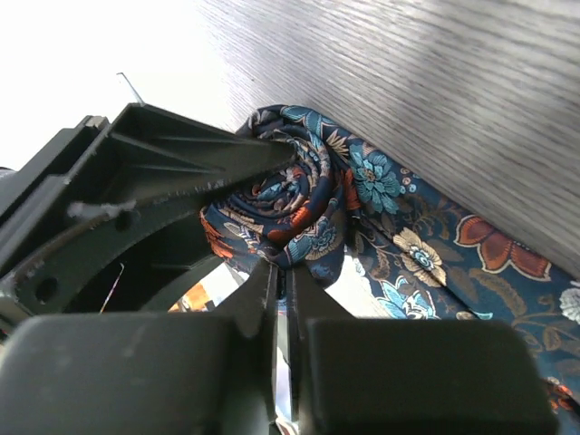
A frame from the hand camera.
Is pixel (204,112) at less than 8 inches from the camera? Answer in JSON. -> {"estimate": false}
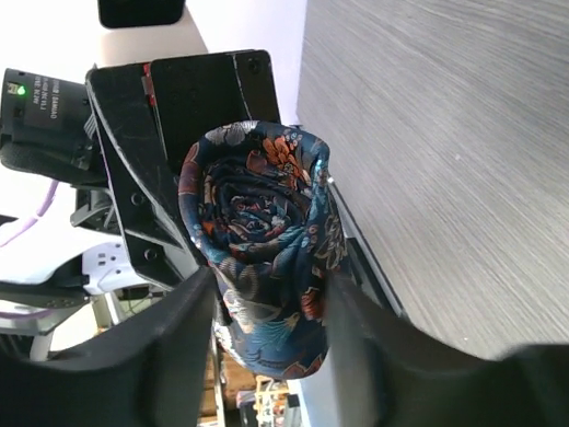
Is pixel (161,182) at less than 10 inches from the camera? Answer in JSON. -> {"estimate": true}
